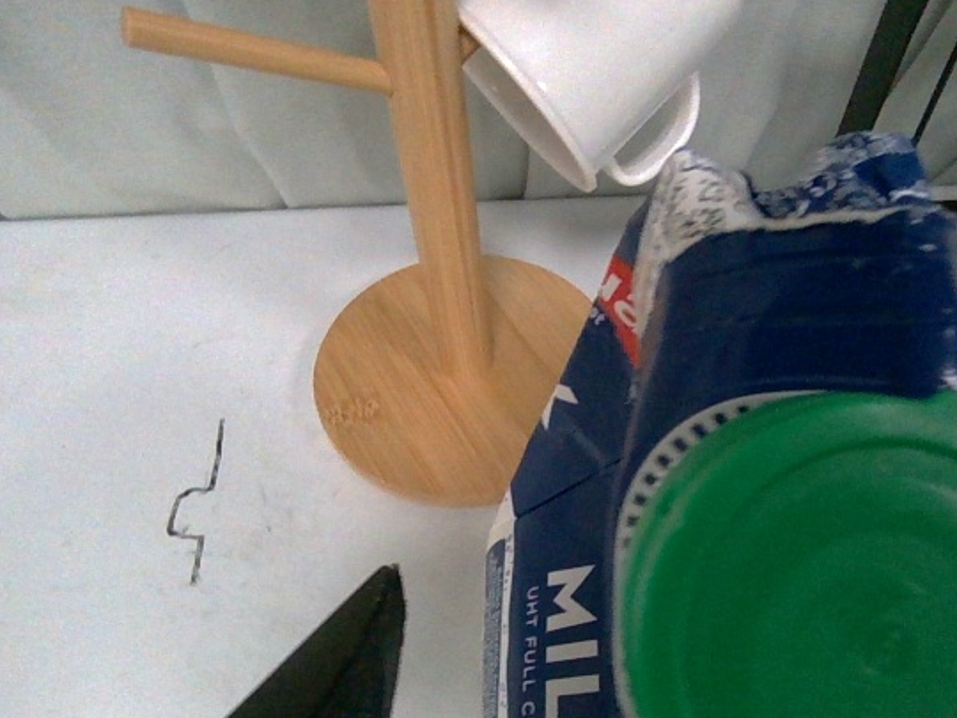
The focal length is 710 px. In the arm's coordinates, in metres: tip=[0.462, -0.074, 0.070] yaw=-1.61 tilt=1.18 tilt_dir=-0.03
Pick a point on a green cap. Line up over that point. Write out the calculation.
Green cap: pixel (862, 608)
Spot straight below the gripper: (595, 572)
Error right in the picture: about 0.013 m
Error up in the picture: about -0.026 m
Picture right, in the arm's axes = (cos(yaw), sin(yaw)) = (cos(-1.61), sin(-1.61)) = (-0.039, -0.999)
Picture up, in the arm's axes = (-sin(yaw), cos(yaw)) = (0.999, -0.039)
Move = error right * picture right + error up * picture up = 0.013 * (-0.039, -0.999) + (-0.026) * (0.999, -0.039) = (-0.026, -0.012) m
Goal = tip + move = (0.462, -0.074) + (-0.026, -0.012) = (0.436, -0.086) m
Distance to move = sqrt((-0.026)^2 + (-0.012)^2) = 0.029 m
Lined up before moving (within 0.02 m)? 0.029 >= 0.02, so no
